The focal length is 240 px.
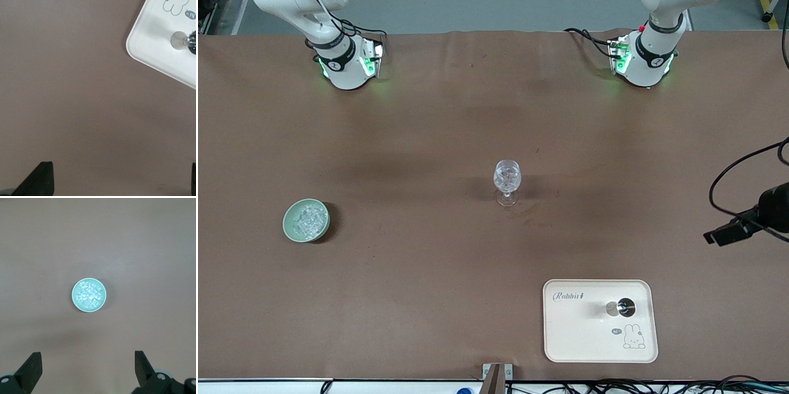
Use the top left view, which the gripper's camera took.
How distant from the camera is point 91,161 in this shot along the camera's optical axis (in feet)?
1.909

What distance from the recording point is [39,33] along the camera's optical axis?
0.502 meters

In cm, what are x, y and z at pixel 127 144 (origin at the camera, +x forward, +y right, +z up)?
(56.9, 7.3, -11.3)

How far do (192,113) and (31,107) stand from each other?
371 mm

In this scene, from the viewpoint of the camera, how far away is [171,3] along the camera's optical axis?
479mm

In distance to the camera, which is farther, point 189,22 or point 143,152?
point 143,152

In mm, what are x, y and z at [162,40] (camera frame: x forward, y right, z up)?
(500, 142, 127)

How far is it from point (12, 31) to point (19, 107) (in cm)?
16.1

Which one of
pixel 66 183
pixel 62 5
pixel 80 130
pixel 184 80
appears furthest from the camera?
pixel 66 183

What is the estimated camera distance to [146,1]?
47.8cm

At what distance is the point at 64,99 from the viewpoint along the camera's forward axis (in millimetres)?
540

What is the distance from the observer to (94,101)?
54.0 centimetres

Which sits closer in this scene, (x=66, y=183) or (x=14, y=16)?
(x=14, y=16)

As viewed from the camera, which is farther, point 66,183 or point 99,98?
point 66,183

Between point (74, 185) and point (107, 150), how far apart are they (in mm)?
121

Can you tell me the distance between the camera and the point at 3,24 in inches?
19.61

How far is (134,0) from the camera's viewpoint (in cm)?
47.9

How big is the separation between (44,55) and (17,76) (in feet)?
0.239

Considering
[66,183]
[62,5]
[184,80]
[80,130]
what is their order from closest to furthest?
1. [62,5]
2. [184,80]
3. [80,130]
4. [66,183]

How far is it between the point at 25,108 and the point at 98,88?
0.538 ft

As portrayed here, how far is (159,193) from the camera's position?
606 millimetres

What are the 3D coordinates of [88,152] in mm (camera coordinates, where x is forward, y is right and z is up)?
(575, -19, -129)

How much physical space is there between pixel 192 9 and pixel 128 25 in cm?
14.6
